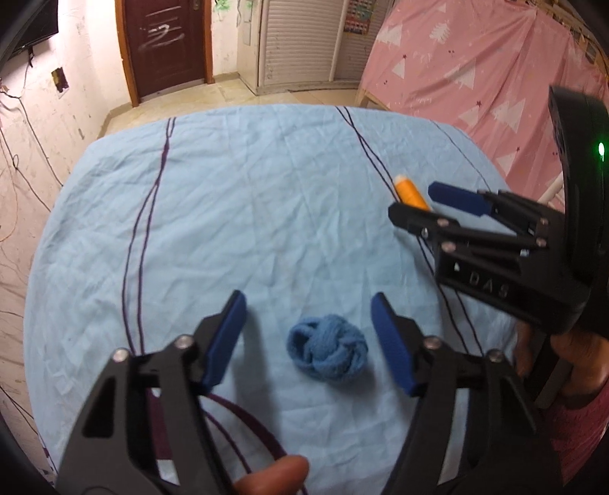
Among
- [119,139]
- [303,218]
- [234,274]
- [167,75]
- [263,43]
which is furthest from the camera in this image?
[167,75]

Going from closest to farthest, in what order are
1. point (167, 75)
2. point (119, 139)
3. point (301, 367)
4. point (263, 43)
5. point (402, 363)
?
point (402, 363) → point (301, 367) → point (119, 139) → point (263, 43) → point (167, 75)

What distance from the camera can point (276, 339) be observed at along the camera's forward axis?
0.386 feet

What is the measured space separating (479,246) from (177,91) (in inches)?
105.50

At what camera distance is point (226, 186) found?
170 mm

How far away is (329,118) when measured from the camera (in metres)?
0.244

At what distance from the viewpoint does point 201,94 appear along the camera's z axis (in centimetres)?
172.8

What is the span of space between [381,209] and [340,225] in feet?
0.136

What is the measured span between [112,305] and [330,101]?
7.173 ft

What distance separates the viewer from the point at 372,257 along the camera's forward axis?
6.05 inches

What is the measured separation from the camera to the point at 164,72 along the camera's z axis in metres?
1.533

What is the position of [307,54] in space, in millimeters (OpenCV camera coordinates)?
(-2, -1653, 1593)

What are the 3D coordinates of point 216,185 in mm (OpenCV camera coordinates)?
(-71, -43, 169)

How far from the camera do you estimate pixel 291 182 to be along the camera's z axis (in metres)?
0.181

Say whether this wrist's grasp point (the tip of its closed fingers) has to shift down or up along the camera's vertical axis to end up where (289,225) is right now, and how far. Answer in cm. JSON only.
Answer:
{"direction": "up", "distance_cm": 4.5}

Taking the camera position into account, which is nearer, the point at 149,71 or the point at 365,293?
the point at 365,293

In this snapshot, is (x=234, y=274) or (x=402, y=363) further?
(x=234, y=274)

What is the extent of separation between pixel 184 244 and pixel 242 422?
0.113m

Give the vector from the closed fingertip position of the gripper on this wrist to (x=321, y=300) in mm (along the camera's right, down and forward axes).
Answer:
(8, 0, 3)

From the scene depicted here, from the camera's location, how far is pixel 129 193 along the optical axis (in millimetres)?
154

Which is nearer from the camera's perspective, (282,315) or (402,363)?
(402,363)

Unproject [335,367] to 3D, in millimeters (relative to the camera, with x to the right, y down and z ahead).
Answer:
(12, 54, 90)

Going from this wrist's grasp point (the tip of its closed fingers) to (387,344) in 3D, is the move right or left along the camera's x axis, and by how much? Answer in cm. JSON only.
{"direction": "right", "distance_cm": 3.5}

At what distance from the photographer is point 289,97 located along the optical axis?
178.6cm

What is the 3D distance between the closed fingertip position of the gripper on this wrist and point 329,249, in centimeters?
4.0

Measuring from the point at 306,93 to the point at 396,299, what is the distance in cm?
223.2

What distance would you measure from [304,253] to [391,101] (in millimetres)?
1692
